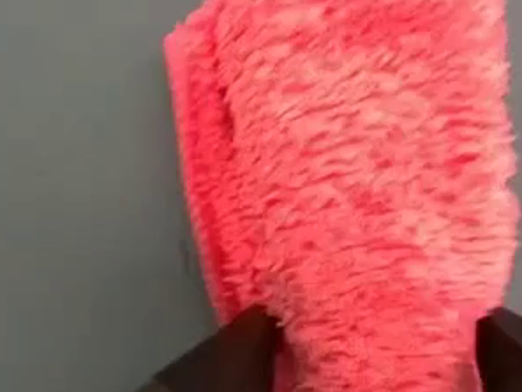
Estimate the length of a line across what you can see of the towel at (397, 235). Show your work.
Real span ≈ 5.6 cm
Edges: (199, 250), (517, 226)
Span in the image = √((517 - 199)² + (250 - 226)²) = 319 px
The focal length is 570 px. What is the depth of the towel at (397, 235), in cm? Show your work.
Distance = focal length · real span / span in the image = 570 · 5.6 / 319 = 10.0 cm
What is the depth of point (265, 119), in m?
0.095
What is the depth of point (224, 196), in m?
0.100
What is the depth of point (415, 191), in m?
0.095
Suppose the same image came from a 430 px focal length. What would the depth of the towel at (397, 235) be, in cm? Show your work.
Distance = focal length · real span / span in the image = 430 · 5.6 / 319 = 7.5 cm
